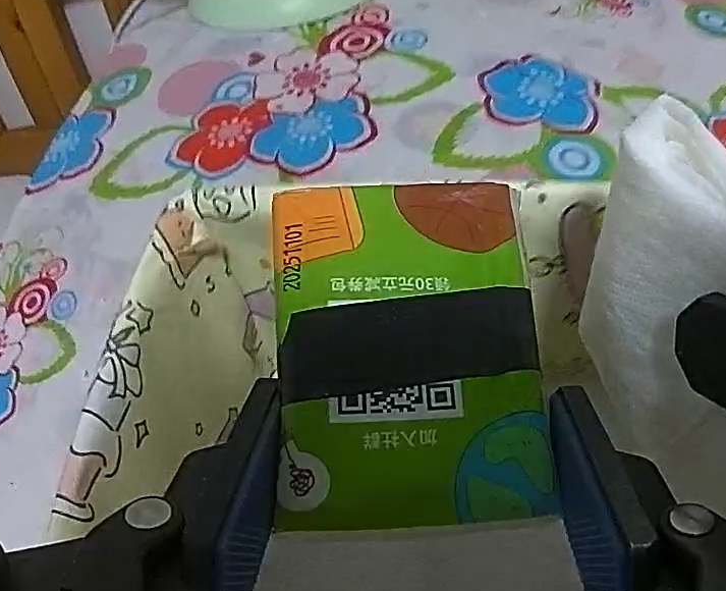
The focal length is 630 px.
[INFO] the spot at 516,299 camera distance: 4.7 inches.
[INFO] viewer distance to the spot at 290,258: 4.9 inches.
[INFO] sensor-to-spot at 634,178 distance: 4.2 inches.
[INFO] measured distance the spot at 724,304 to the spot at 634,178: 1.2 inches.
